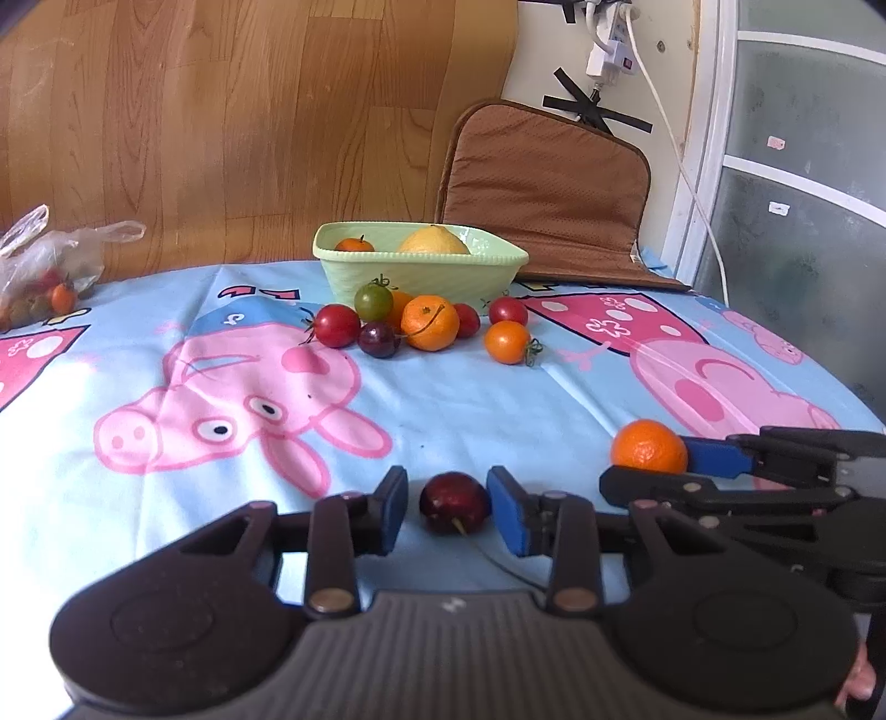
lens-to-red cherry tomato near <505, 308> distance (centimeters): 29.7
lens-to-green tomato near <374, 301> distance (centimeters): 25.3
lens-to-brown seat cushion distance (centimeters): 55.0
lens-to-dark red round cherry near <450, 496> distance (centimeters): 14.0
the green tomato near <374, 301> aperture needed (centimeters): 2.5
